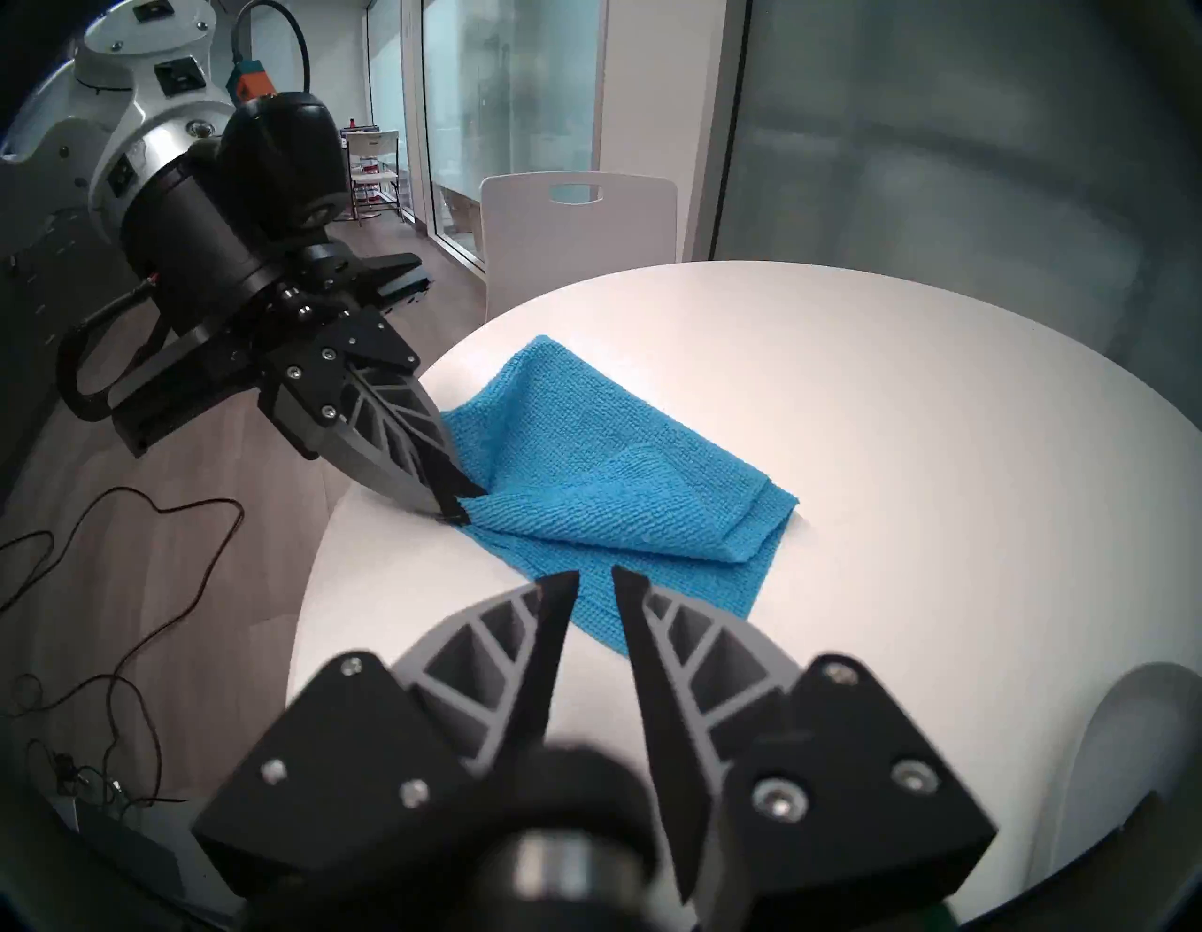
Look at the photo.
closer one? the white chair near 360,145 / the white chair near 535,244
the white chair near 535,244
